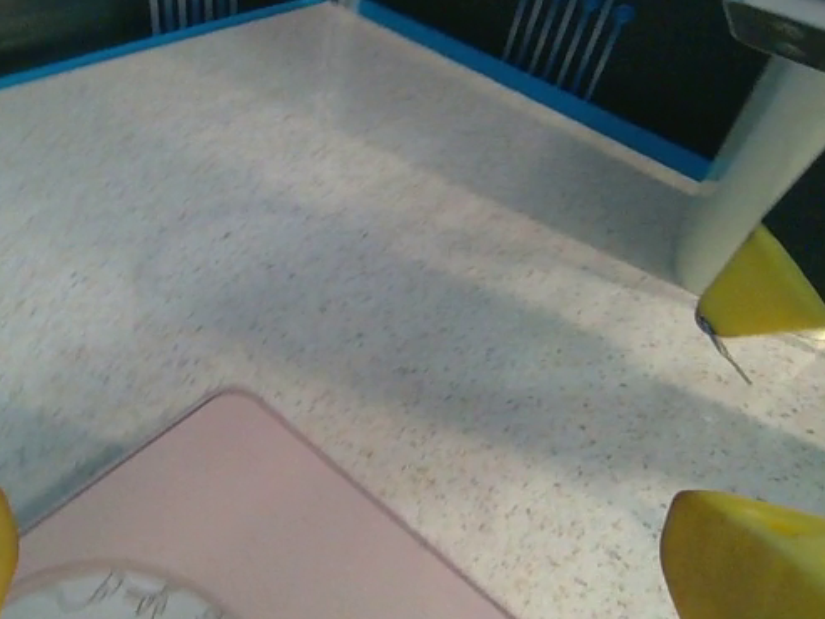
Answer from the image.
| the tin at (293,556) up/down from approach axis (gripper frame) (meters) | down: 0.112 |
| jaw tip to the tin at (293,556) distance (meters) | 0.144 |
